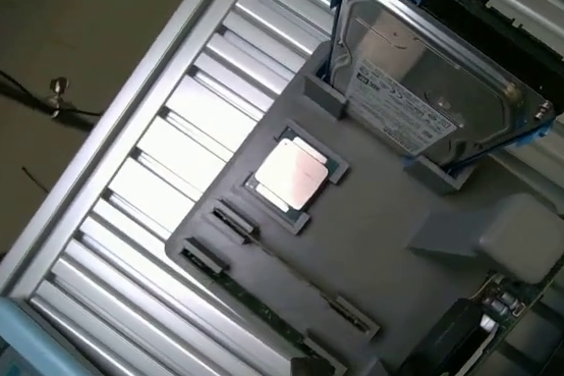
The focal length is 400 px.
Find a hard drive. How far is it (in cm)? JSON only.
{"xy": [434, 86], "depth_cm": 18.3}
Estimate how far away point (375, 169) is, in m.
0.30
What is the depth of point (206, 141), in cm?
31.4
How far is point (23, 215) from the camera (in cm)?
108.7
